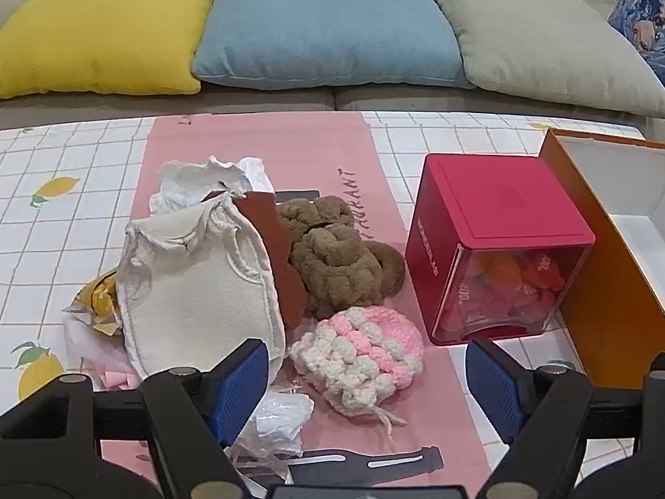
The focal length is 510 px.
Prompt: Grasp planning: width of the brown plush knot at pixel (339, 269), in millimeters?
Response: Something like 64 millimeters.

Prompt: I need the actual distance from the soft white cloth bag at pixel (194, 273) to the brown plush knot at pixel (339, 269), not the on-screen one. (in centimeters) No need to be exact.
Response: Around 12 centimeters.

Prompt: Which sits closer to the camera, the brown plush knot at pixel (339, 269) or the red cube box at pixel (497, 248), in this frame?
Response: Pretty sure it's the red cube box.

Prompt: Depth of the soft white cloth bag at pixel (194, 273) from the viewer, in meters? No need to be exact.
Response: The depth is 0.36 meters.

